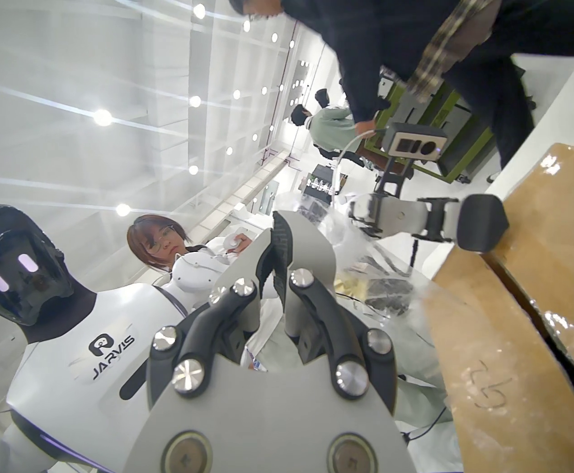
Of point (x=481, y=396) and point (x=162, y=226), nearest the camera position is point (x=481, y=396).
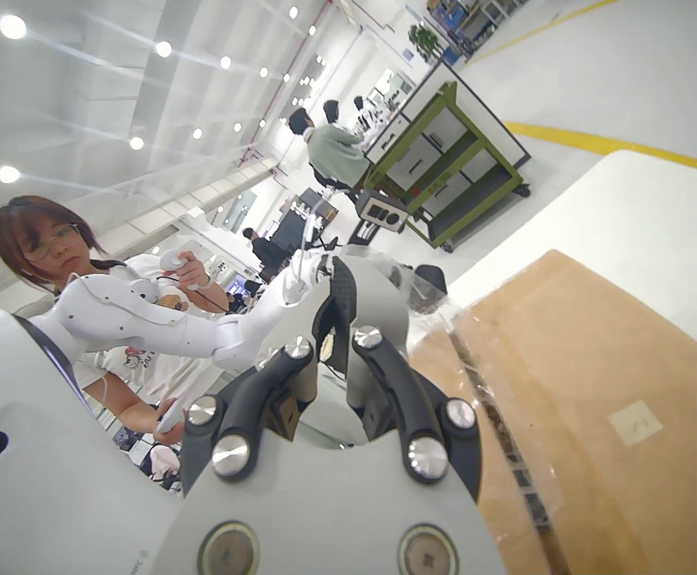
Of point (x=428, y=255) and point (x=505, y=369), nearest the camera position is point (x=505, y=369).
